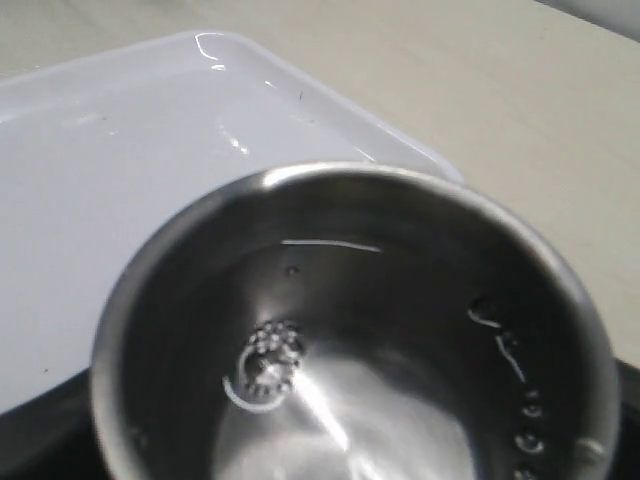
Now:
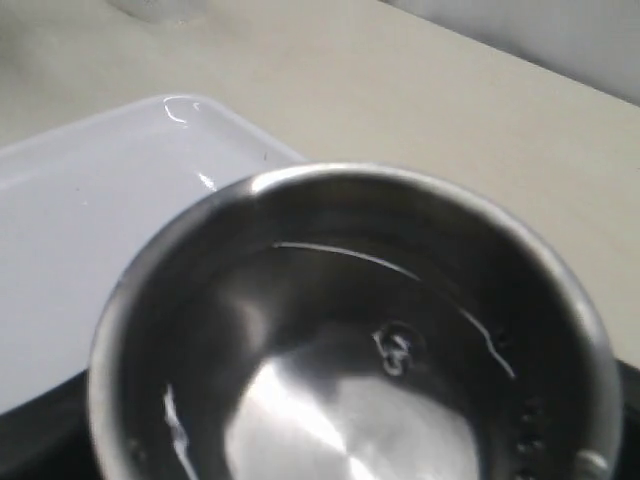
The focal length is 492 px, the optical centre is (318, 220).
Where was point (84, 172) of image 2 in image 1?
[112, 103]
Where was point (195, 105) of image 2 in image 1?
[229, 42]
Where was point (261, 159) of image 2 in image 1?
[296, 99]
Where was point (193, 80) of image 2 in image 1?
[225, 21]
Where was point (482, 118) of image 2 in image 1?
[533, 70]
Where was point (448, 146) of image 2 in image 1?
[496, 96]
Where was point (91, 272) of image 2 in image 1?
[119, 199]
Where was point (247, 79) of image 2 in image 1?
[282, 22]
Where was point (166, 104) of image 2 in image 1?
[198, 40]
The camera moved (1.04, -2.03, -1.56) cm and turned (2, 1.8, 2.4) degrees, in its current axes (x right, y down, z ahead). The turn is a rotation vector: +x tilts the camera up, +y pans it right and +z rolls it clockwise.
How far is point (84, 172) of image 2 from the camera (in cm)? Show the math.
Same point in image 1: (112, 103)
Lens distortion: small
Corrected for the turn = (112, 103) rotated by (-2, -1.8, -2.4) degrees = (91, 129)
Shift in y = 129 - 172 = -43 px
Pixels from centre = 129 - 220 = -91 px
Depth = (focal length * move down - pixels from centre * move ahead) / shift = (492 * (-2.03) - (-91) * (-1.56)) / (-43) = (-998.76 - 141.96) / (-43) = -1140.72 / (-43) = 26.5 cm
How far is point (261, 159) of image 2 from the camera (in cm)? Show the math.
Same point in image 1: (296, 99)
Lens distortion: small
Corrected for the turn = (296, 99) rotated by (-2, -1.8, -2.4) degrees = (276, 118)
Shift in y = 118 - 159 = -41 px
Pixels from centre = 118 - 220 = -102 px
Depth = (focal length * move down - pixels from centre * move ahead) / shift = (492 * (-2.03) - (-102) * (-1.56)) / (-41) = (-998.76 - 159.12) / (-41) = -1157.88 / (-41) = 28.2 cm
